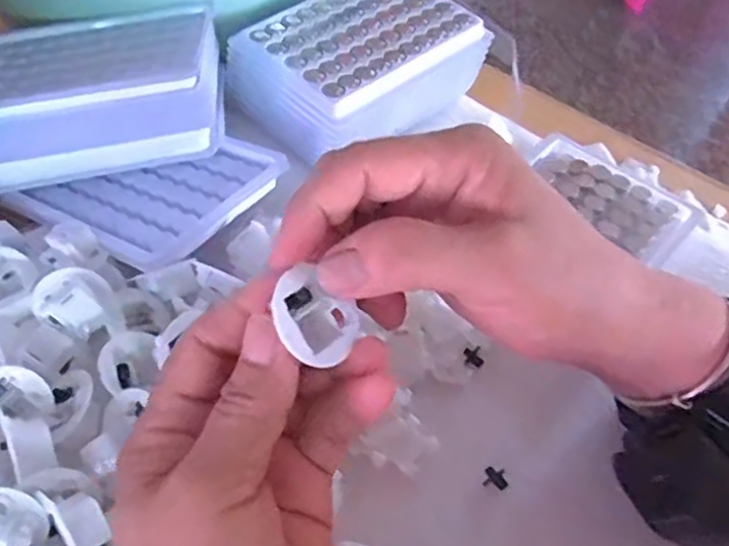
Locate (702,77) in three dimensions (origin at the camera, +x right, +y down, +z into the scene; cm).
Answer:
(74.5, -43.2, 154.9)

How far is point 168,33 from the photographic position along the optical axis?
36.2 cm

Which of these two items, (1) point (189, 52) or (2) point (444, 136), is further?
(1) point (189, 52)

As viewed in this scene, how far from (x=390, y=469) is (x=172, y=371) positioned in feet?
0.362

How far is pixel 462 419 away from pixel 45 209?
0.749ft

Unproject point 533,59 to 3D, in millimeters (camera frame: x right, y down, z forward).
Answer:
(381, -482, 1572)

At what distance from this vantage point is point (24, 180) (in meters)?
0.361

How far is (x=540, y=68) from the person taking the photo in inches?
61.91

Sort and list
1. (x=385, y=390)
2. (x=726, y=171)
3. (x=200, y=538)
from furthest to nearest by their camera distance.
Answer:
1. (x=726, y=171)
2. (x=385, y=390)
3. (x=200, y=538)

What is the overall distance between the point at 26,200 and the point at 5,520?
0.173 m

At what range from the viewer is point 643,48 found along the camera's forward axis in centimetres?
160.1

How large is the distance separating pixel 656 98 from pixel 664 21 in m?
0.270

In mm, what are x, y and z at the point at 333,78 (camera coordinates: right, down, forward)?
(-17, -104, 370)

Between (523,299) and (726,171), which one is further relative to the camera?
(726,171)

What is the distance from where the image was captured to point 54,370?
295 mm

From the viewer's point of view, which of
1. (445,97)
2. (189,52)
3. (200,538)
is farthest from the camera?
(445,97)

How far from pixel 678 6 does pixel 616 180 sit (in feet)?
5.068

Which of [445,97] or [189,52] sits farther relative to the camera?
[445,97]

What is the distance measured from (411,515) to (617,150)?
27.1 centimetres

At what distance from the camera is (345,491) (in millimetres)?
282

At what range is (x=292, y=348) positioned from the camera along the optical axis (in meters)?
0.209

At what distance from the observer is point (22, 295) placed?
0.298 metres

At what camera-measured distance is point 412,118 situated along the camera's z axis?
0.404 m
